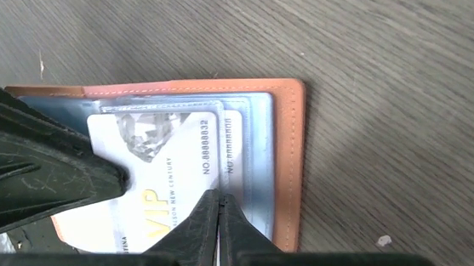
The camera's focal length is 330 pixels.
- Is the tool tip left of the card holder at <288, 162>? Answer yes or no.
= yes
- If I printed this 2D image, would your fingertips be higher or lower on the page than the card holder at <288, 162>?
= lower
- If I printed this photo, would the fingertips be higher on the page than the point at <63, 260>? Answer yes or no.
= yes
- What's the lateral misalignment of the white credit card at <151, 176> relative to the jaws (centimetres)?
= left: 3.0
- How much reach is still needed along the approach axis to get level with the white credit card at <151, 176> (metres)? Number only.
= 0.008
